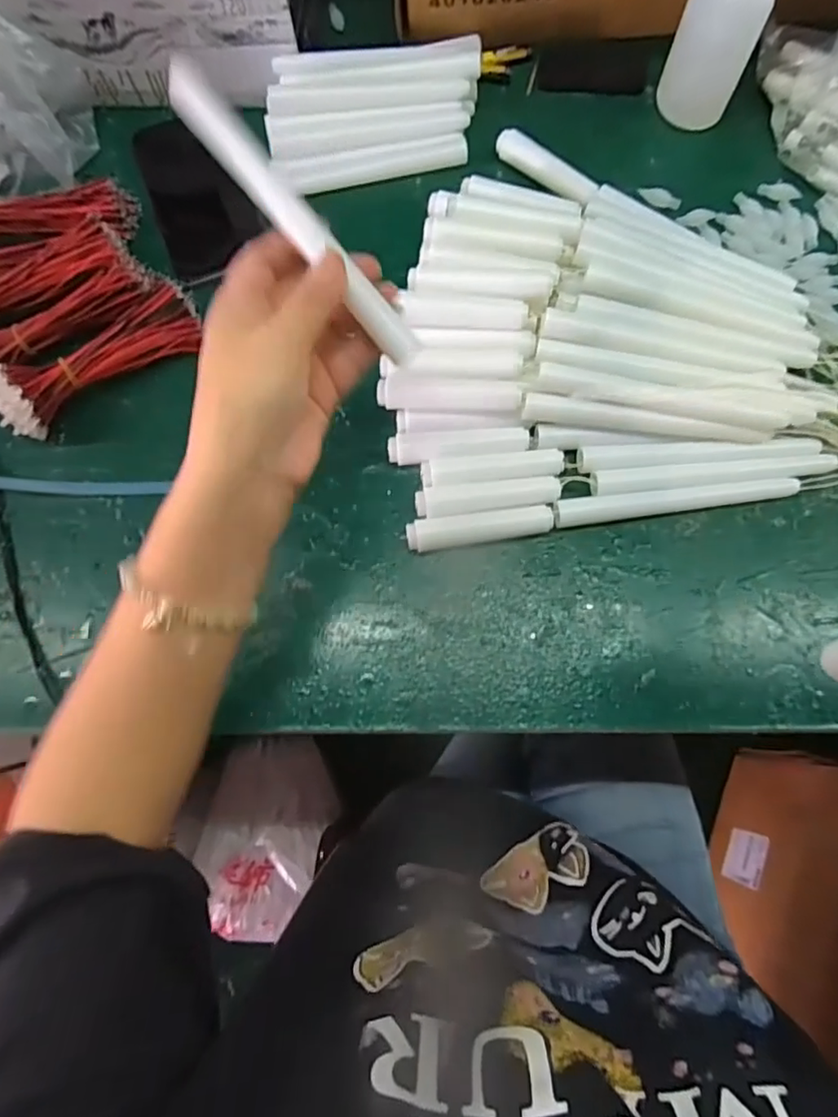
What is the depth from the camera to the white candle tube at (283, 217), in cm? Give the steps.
Edge pixels: (169, 65), (413, 357)
Physical size parallel to the image plane ~ 17.1 cm
Apparent size = sqrt((413 - 169)**2 + (357 - 65)**2) = 381 px
Focal length ~ 570 px
Distance = focal length * physical size / apparent size = 570 * 17.1 / 381 = 25.6 cm
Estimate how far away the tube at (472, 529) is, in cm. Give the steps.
Edge pixels: (406, 539), (554, 517)
Physical size parallel to the image plane ~ 9.2 cm
Apparent size = sqrt((554 - 406)**2 + (539 - 517)**2) = 150 px
Distance = focal length * physical size / apparent size = 570 * 9.2 / 150 = 35.0 cm
